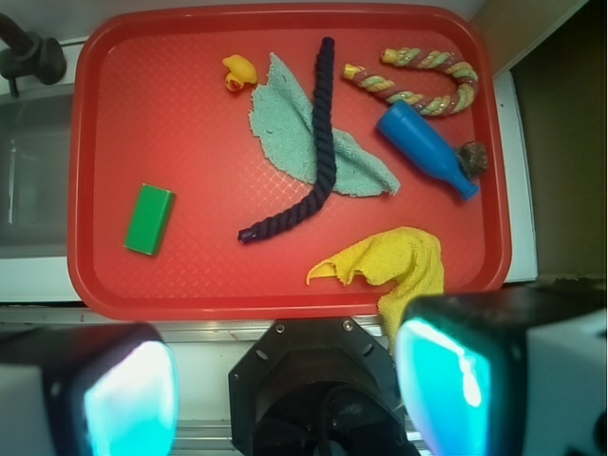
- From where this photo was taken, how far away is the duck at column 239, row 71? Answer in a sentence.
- I'd say 12 inches.
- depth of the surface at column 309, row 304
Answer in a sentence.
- The depth is 12 inches.
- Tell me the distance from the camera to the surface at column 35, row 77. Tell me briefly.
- 13 inches from the camera.
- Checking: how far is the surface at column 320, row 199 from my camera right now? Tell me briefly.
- About 12 inches from the camera.
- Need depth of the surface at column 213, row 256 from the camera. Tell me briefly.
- Close to 12 inches.
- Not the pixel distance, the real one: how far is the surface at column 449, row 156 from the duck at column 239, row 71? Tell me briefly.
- Approximately 9 inches.
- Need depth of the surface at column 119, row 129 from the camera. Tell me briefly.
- About 13 inches from the camera.
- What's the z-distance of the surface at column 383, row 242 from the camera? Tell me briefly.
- Close to 12 inches.
